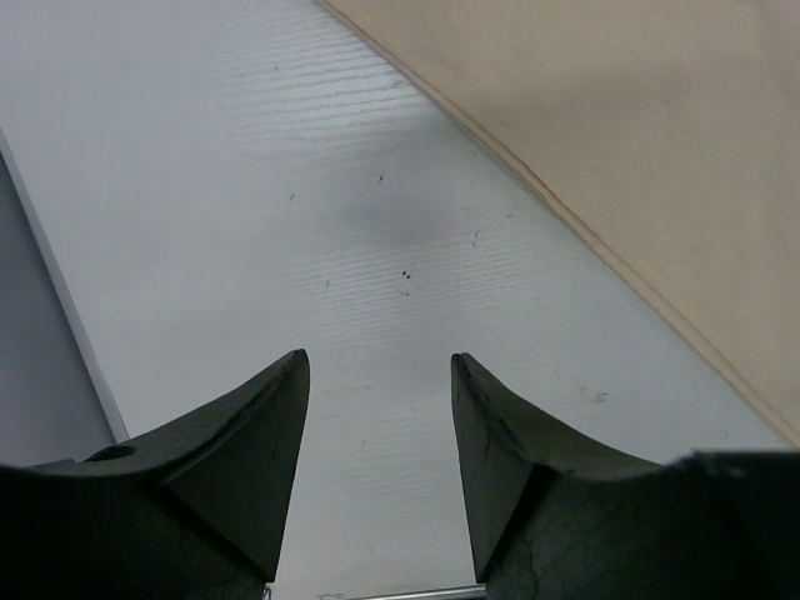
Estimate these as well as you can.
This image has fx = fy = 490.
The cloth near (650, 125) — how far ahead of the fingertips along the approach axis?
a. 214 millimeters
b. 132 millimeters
b
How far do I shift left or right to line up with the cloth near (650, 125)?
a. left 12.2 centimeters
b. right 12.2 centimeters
b
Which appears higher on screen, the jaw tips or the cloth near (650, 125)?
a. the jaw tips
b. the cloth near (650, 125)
b
